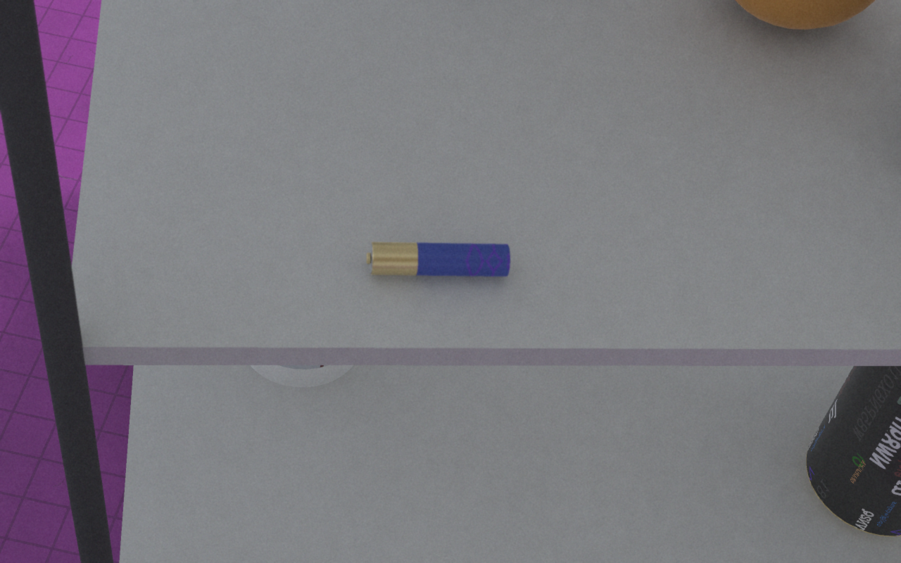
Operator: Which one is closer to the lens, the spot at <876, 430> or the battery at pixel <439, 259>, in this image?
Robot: the battery at pixel <439, 259>
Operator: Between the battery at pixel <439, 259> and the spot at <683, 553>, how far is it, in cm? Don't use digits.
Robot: twenty-six centimetres
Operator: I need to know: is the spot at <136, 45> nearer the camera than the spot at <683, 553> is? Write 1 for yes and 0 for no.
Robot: 1
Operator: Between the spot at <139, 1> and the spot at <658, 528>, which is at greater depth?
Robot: the spot at <658, 528>
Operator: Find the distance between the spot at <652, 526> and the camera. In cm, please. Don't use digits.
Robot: sixty-five centimetres
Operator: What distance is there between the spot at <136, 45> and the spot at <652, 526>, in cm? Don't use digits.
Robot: thirty-two centimetres
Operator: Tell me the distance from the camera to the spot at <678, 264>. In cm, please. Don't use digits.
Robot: forty-seven centimetres
